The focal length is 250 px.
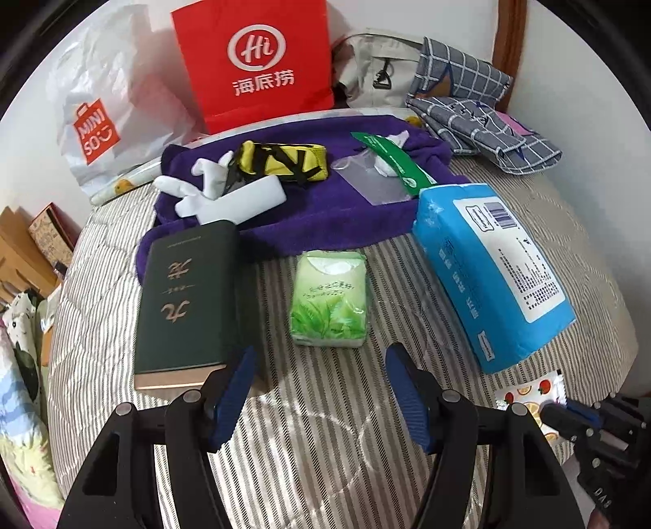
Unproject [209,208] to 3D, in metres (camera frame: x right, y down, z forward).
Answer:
(-0.099, -0.065, 0.198)

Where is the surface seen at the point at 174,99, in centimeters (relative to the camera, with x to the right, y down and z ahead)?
(-25.1, -31.2, 28.3)

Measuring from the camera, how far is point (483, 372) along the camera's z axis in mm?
164

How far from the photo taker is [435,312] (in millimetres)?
195

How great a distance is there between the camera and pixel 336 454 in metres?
0.14

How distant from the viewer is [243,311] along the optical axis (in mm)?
155

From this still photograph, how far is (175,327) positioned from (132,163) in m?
0.35

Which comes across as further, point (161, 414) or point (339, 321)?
point (339, 321)

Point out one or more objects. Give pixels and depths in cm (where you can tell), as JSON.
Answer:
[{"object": "dark green book", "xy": [191, 309], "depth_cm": 13.5}, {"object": "purple towel", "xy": [326, 212]}, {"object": "striped mattress cover", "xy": [326, 448], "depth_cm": 14.8}, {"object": "green tissue packet", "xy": [328, 301], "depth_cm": 18.1}]

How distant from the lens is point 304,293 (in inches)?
7.23

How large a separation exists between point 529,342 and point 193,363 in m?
0.20

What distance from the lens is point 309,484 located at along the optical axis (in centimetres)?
13.4

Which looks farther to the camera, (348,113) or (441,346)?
(348,113)

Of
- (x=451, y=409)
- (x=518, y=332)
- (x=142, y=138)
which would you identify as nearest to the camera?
(x=451, y=409)

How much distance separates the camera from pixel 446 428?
0.195 ft

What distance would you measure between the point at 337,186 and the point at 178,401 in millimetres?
259

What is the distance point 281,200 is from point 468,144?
299mm

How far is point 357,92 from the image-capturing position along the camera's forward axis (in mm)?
357
